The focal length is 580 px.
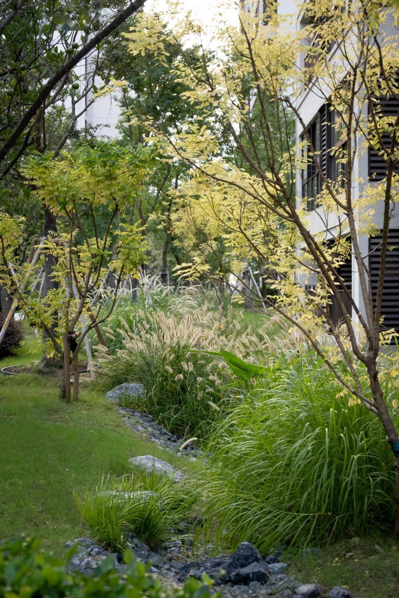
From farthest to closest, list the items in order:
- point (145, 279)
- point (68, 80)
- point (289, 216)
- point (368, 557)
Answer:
point (145, 279)
point (68, 80)
point (289, 216)
point (368, 557)

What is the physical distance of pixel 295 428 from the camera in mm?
4516

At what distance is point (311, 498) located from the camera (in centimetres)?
399

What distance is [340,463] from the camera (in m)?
4.11

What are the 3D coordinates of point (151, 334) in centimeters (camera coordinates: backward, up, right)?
(-975, -60, -81)

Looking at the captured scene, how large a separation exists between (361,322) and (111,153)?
12.9 feet

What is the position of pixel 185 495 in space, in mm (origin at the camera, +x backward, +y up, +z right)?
(-4703, -1611, -113)

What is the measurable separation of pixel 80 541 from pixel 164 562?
0.64 metres

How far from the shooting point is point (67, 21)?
4746 millimetres

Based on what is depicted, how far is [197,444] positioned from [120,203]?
324 centimetres

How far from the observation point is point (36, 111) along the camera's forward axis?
4.23 metres

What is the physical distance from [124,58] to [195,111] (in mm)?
11715

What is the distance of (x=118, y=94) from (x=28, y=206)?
19.3 m

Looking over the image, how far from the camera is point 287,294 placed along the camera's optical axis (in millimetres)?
5430

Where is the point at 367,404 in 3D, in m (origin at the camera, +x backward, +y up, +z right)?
(-4.06, -0.74, 1.18)

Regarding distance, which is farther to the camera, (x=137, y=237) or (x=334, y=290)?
(x=137, y=237)

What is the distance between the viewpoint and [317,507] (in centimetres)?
399

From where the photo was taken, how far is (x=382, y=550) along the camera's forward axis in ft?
11.8

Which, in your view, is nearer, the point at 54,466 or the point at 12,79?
the point at 54,466

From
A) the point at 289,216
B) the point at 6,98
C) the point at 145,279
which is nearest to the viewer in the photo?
the point at 289,216

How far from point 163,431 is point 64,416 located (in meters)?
1.34

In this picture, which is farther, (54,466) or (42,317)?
(42,317)

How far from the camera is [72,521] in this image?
4242 millimetres
